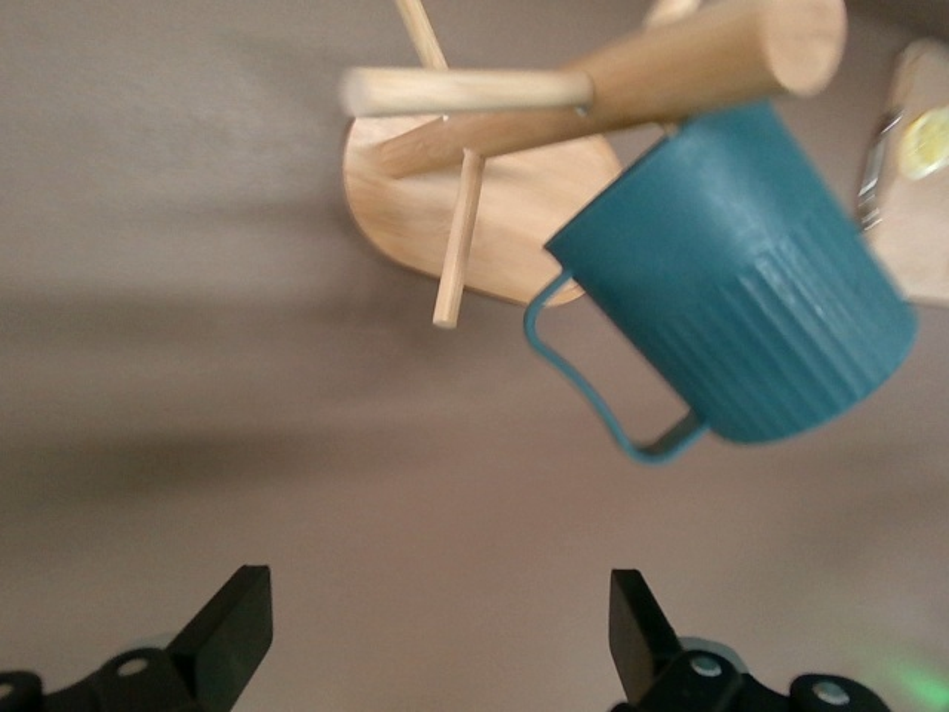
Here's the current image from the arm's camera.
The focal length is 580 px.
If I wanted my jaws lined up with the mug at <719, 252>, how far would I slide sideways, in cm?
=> right: 7.7 cm
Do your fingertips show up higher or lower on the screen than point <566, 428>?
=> lower
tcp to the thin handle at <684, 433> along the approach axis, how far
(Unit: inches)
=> 1.8 in
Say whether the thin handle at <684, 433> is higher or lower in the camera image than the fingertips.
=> higher
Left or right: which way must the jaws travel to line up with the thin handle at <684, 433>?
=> right
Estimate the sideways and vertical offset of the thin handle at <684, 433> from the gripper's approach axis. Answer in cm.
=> right: 8.4 cm, then up: 3.3 cm
